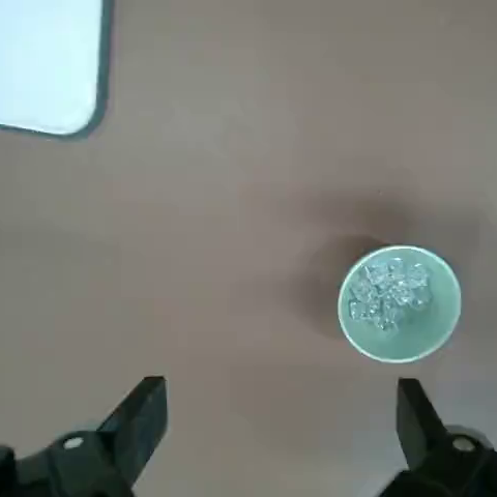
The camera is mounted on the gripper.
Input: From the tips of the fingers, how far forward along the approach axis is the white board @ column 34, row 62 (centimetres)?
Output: Roughly 24.9 centimetres ahead of the tips.
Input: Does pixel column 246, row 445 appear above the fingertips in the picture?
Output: No.
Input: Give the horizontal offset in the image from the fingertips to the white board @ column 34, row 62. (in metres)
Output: 0.255 metres left, roughly.
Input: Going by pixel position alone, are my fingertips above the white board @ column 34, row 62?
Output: No.
